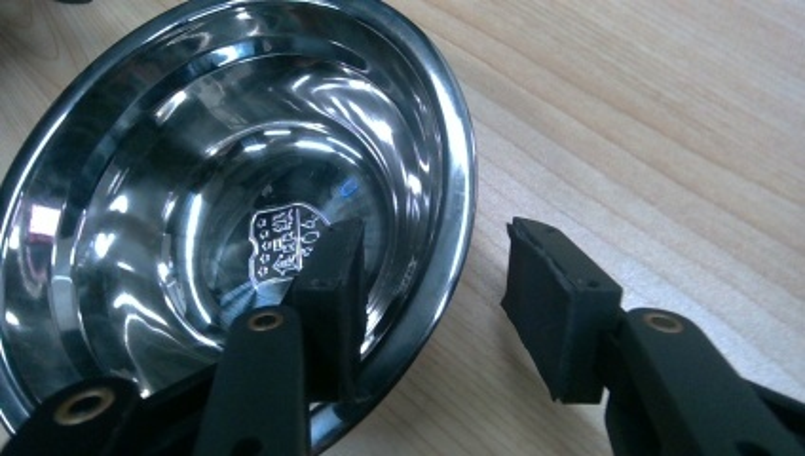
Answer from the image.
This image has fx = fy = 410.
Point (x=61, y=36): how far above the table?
0 millimetres
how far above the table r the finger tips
19 millimetres
